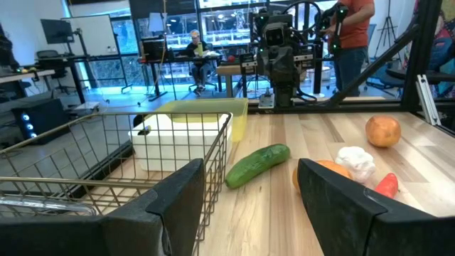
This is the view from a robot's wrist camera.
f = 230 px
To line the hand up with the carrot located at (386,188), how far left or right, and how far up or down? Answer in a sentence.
216 mm right and 137 mm down should do it.

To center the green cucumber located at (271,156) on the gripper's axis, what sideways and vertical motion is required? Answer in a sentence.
To line the gripper up with the green cucumber located at (271,156) in its own frame, it should move 66 mm right and 137 mm down.

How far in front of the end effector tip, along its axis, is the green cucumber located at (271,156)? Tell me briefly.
About 292 mm, forward only.

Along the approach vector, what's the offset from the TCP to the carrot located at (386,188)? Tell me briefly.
Looks like 186 mm.

